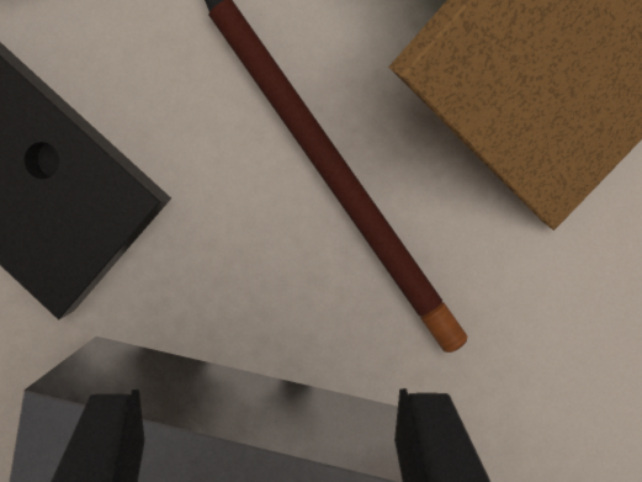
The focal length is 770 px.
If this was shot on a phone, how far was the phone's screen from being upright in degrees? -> 81
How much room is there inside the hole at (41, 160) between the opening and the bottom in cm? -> 1
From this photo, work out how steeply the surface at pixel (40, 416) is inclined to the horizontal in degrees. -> 0
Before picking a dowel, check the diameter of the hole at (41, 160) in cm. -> 1
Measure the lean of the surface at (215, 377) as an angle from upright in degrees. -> 0
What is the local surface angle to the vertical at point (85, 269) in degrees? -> 90
